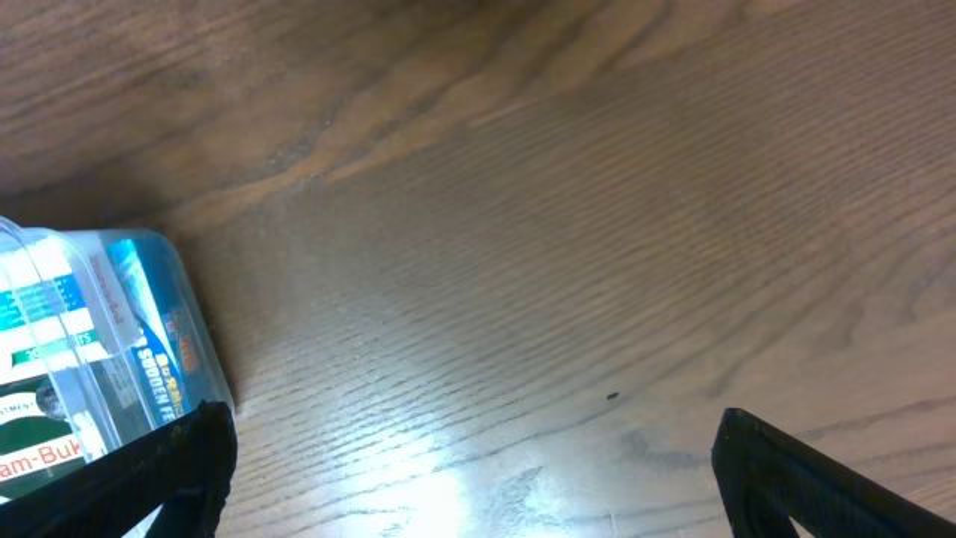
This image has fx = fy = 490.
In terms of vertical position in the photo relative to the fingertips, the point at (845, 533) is further down.
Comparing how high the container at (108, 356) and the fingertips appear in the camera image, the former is higher.
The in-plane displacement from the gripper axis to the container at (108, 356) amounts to 14.8 centimetres to the left and 4.2 centimetres down.
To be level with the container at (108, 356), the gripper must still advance 8.8 centimetres.
